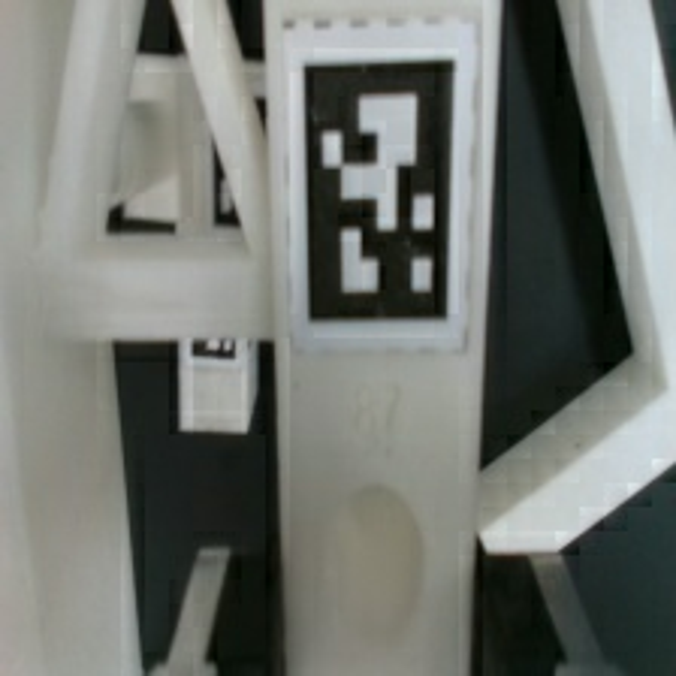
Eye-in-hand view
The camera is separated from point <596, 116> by 20.5 cm.
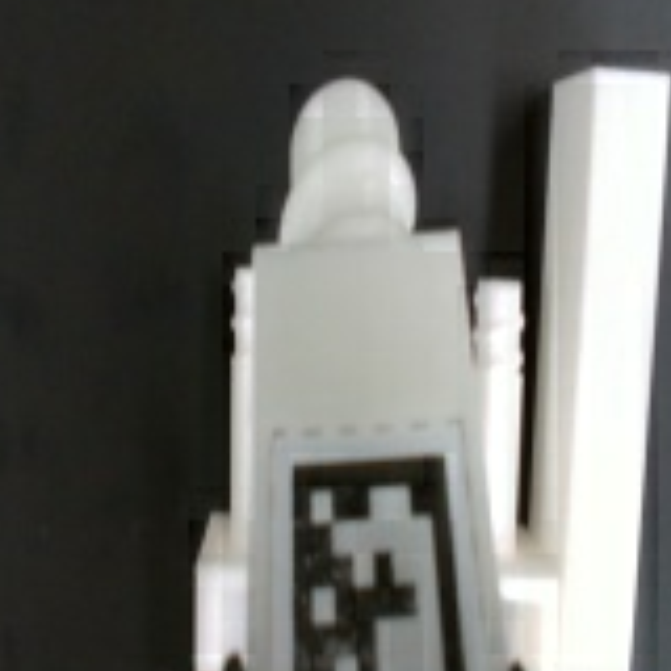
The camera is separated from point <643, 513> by 21.5 cm.
